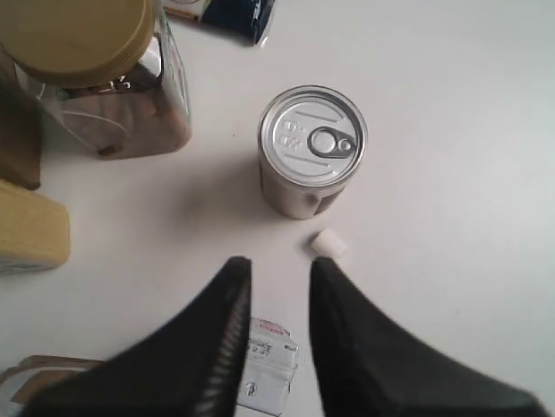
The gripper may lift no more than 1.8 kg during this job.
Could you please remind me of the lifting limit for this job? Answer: The lifting limit for this job is 1.8 kg.
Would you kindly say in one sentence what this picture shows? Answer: The picture shows a pale tabletop seen from a gripper's camera, with a metal can, a lidded clear container and several other items on it.
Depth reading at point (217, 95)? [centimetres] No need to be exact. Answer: 42
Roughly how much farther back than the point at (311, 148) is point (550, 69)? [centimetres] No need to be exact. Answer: 15
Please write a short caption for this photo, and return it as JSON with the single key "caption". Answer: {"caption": "A gripper above a pale surface with a pull-tab can and assorted items"}
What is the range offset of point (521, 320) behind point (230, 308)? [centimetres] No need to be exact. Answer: 30
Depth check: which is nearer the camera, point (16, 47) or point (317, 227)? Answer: point (16, 47)
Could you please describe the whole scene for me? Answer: A silvery can with a pull tab stands on a pale, plain surface, with a small whitish piece lying near it. To the left are a clear container with a gold-brown lid and a yellowish block-like object, while part of a dark packet shows at the top. Two dark, blurry gripper fingers reach in from the bottom, with a light-coloured item partly visible between and behind them.
